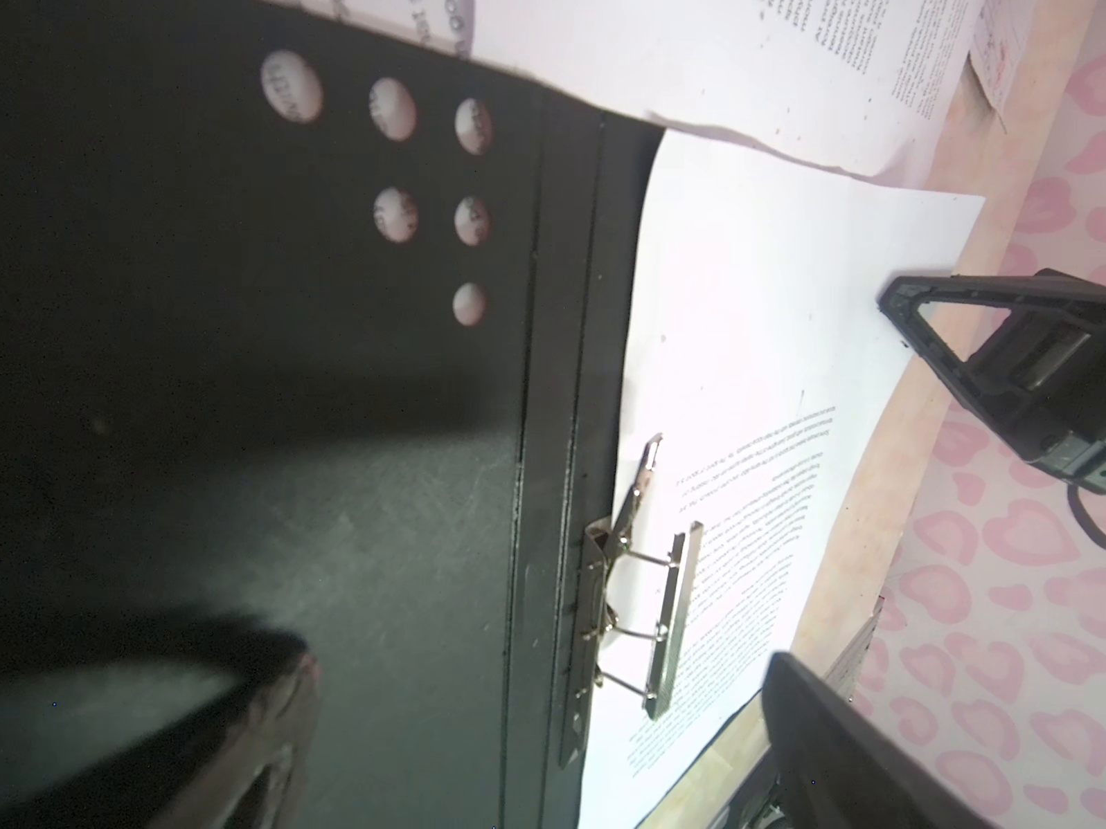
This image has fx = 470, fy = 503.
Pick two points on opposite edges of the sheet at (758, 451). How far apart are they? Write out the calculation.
Physical size ≈ 28.9 cm
Edges: (690, 761), (820, 171)
Size in the image = √((820 − 690)² + (761 − 171)²) = 604 px
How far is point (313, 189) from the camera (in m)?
0.07
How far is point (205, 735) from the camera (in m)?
0.07
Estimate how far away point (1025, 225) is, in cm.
51.0
